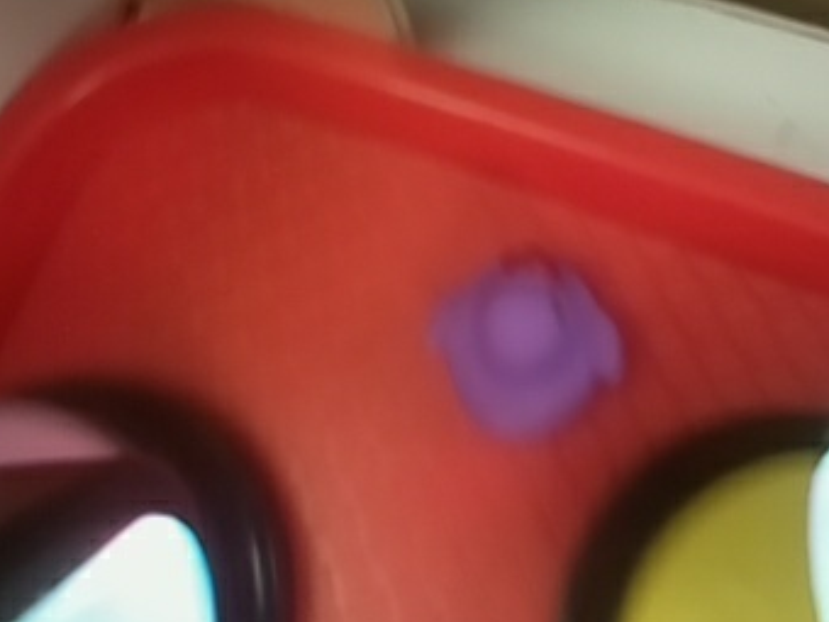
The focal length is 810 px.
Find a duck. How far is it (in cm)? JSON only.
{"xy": [527, 342], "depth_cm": 13.8}
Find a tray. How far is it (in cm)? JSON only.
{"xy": [266, 257], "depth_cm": 16.7}
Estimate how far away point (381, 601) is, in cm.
14.7
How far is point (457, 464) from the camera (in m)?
0.15
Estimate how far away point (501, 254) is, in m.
0.17
